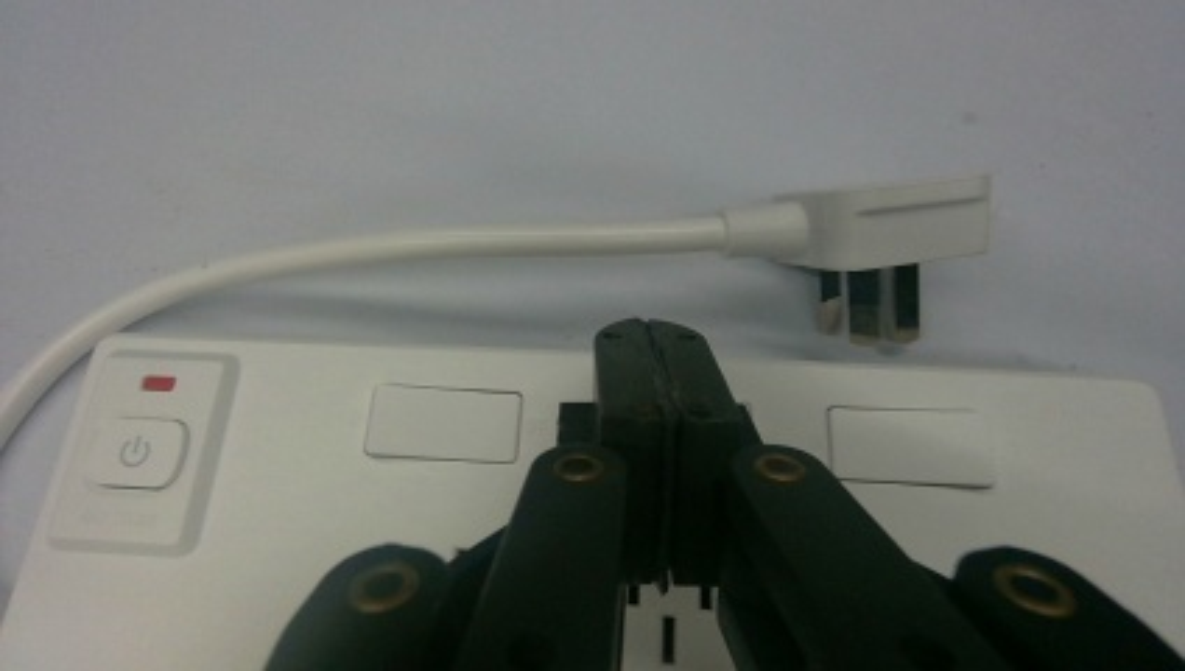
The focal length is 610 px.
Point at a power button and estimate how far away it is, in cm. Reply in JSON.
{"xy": [138, 448], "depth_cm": 11.6}
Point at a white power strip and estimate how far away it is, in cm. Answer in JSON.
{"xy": [350, 448], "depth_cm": 11.7}
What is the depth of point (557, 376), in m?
0.120
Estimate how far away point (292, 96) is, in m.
0.175
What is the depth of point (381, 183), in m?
0.165
